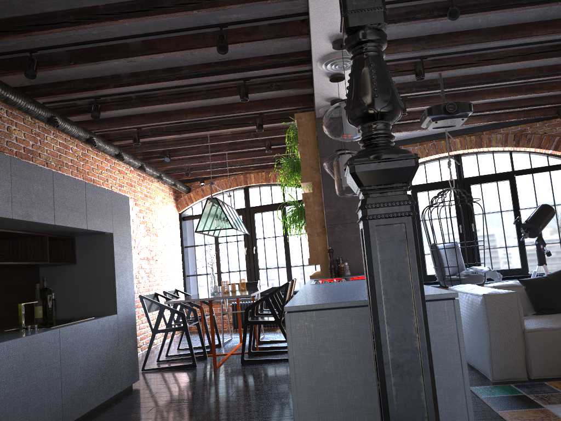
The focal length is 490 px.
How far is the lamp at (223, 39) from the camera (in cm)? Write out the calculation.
Endpoints: (221, 26), (223, 54)
True size ≈ 19.9 cm
Size in the image = √((223 − 221)² + (54 − 26)²) = 28 px
Distance = focal length × true size / size in the image = 490 × 19.9 / 28 = 348.2 cm
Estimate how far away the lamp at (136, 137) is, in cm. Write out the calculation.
Endpoints: (137, 128), (137, 146)
True size ≈ 20.4 cm
Size in the image = 146 − 128 = 18 px
Distance = focal length × true size / size in the image = 490 × 20.4 / 18 = 555.3 cm
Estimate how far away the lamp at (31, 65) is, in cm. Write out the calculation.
Endpoints: (32, 52), (26, 77)
True size ≈ 19.1 cm
Size in the image = √((32 − 26)² + (77 − 52)²) = 26 px
Distance = focal length × true size / size in the image = 490 × 19.1 / 26 = 360.0 cm
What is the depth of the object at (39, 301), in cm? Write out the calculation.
Endpoints: (37, 283), (38, 323)
True size ≈ 33.5 cm
Size in the image = √((38 − 37)² + (323 − 283)²) = 40 px
Distance = focal length × true size / size in the image = 490 × 33.5 / 40 = 410.4 cm
